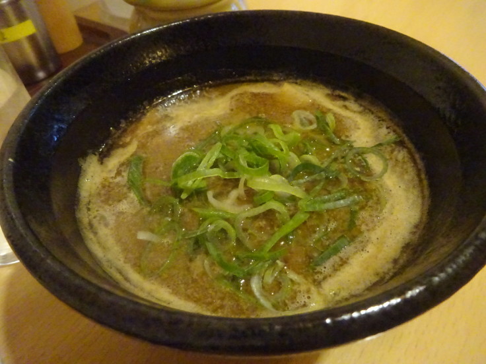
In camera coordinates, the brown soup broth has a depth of 20.6 centimetres.
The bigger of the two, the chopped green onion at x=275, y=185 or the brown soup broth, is the brown soup broth.
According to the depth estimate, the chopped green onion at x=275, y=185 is 21.1 centimetres from the camera.
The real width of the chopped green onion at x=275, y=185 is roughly 0.6 centimetres.
